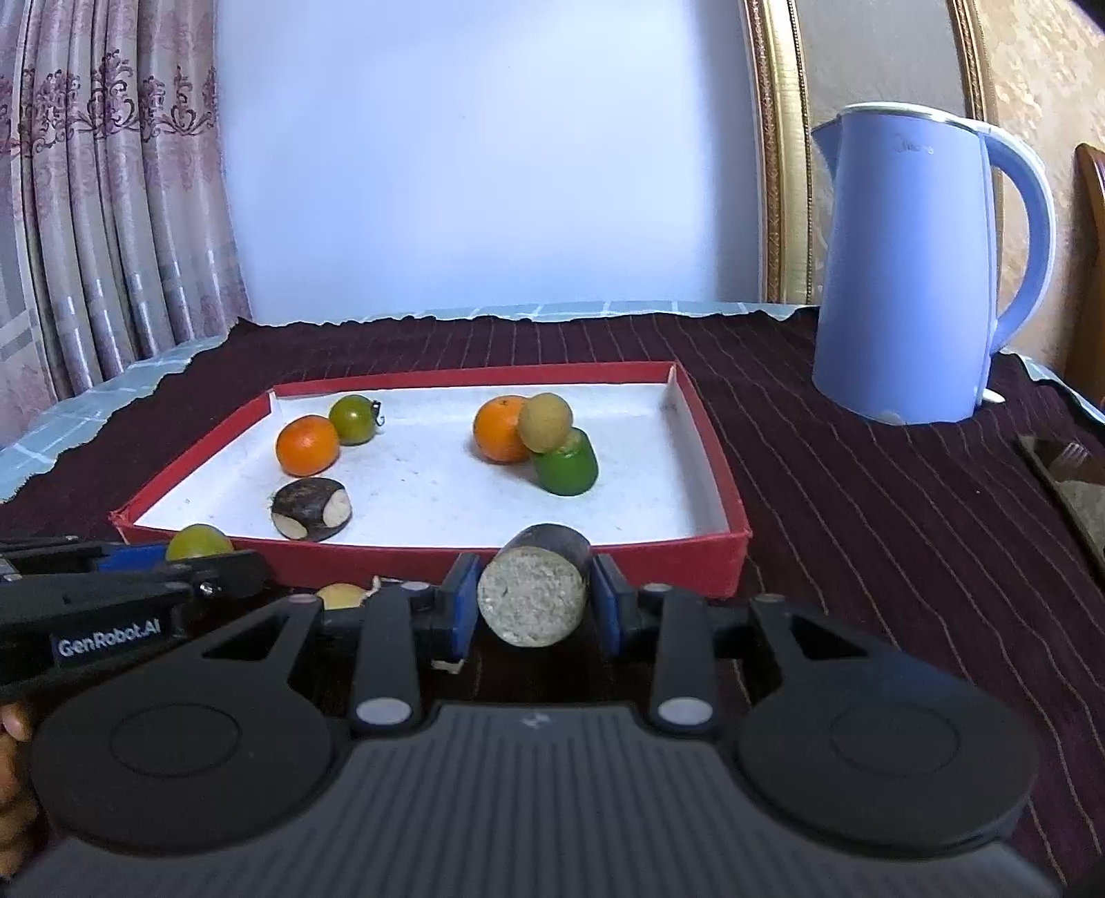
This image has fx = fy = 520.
Which direction should a lid resting on the blue kettle be shifted in the image to cover the small yellow fruit at pixel x=546, y=416 instead, right or left?
left

If each half of the frame held a separate inventory, which half's inventory, right or left, would contain the blue kettle?
right

Suppose the photo fades out column by column, beginning on the right. Is the dark red striped cloth at pixel x=926, y=537 gone before the middle of the picture?
yes

